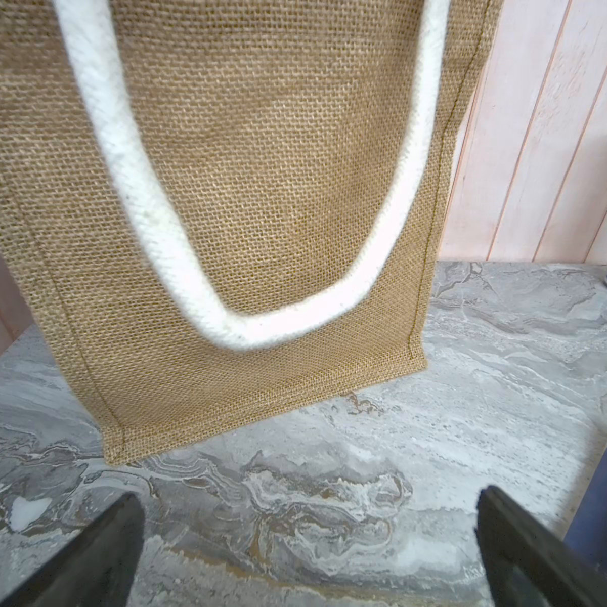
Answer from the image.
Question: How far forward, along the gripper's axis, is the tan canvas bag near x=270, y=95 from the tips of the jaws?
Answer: That'd be 4.3 inches.

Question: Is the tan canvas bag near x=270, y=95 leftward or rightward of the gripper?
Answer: Left!

